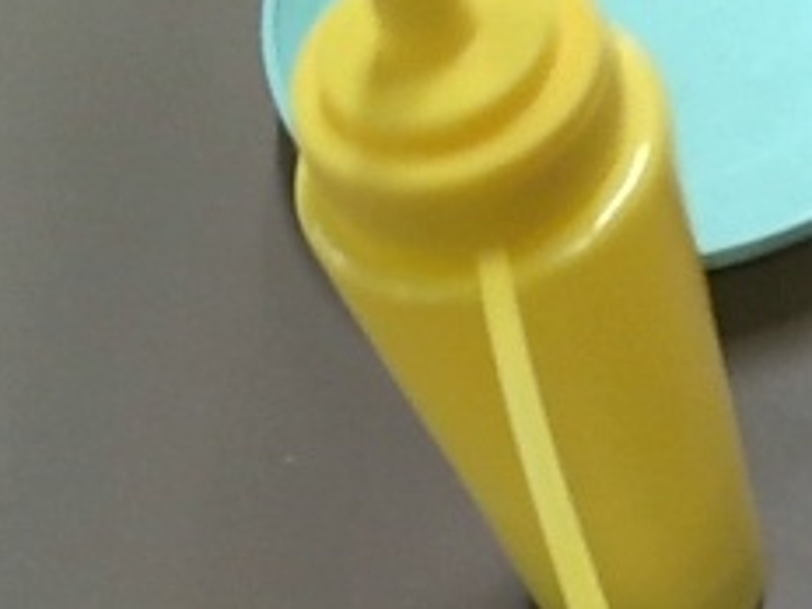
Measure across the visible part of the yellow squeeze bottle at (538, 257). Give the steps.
Physical span: about 4.3 cm
Endpoints: (374, 348), (678, 181)
Span in the image = sqrt((678 - 374)^2 + (348 - 181)^2) = 347 px
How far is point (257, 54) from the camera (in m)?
0.378
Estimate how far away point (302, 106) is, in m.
0.155
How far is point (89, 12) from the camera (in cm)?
40.1
